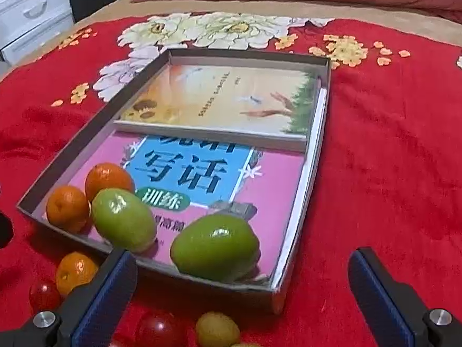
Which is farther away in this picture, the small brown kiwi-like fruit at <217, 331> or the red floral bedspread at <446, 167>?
The red floral bedspread, I'd say.
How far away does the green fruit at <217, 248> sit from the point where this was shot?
18.0 cm or so.
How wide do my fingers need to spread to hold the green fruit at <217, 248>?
It measures about 5.2 cm.
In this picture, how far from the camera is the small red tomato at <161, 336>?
It's 16.6 cm away.
